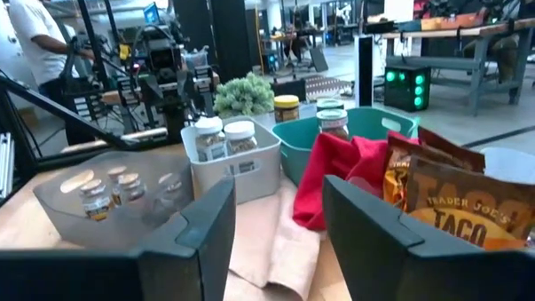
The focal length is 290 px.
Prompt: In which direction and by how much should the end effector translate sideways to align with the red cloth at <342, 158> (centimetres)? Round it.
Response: 11 cm to the right

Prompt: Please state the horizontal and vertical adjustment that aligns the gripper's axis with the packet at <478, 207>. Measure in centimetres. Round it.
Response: 15 cm to the right; 6 cm down

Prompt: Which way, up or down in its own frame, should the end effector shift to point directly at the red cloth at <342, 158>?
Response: down

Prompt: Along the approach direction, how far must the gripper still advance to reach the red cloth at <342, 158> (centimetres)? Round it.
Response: 24 cm

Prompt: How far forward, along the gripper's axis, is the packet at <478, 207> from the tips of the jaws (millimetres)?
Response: 77 mm

